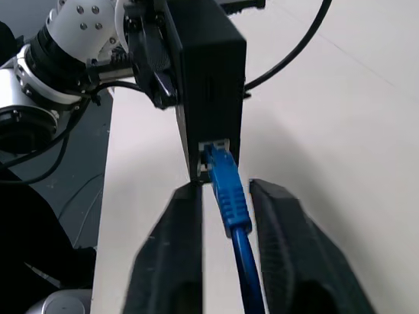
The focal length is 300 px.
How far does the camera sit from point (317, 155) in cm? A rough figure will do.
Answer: 31 cm
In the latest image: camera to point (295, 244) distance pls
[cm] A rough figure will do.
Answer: 7 cm
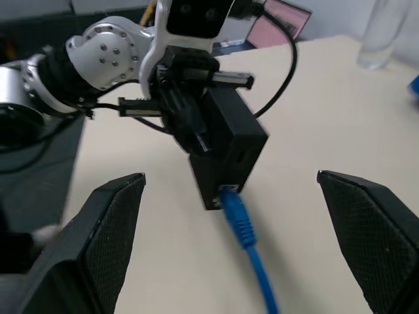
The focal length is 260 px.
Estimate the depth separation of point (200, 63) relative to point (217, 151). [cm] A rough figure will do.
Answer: 3 cm
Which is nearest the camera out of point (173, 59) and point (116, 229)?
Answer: point (116, 229)
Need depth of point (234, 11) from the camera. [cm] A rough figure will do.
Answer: 18 cm
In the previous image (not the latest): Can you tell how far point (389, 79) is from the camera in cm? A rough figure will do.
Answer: 36 cm
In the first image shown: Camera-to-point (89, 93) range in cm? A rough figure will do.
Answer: 27 cm
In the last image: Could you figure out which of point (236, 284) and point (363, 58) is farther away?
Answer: point (363, 58)
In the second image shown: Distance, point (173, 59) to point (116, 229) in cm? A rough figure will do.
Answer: 13 cm
